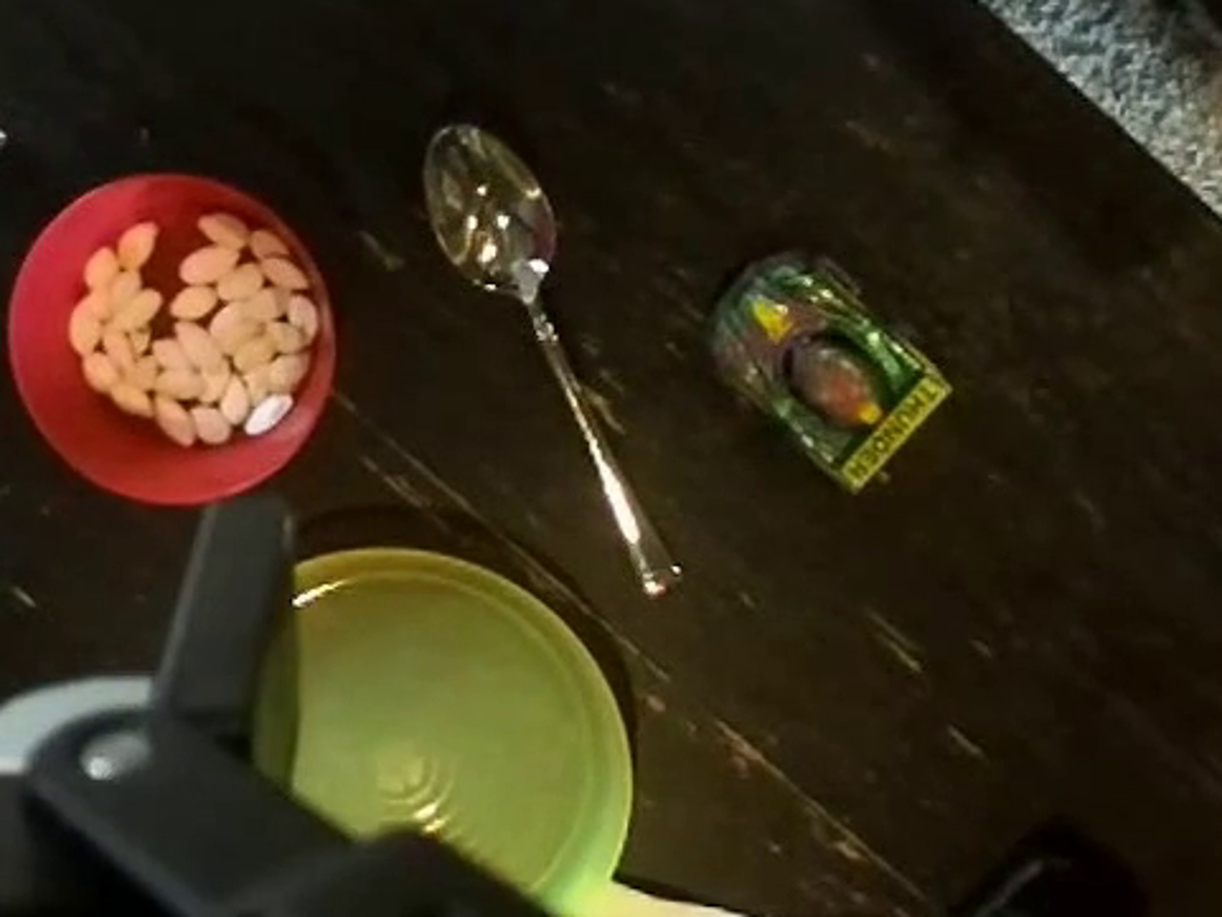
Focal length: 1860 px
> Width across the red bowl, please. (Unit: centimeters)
12.6
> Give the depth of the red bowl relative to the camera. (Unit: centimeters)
72.2
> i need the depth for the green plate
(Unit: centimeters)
73.2
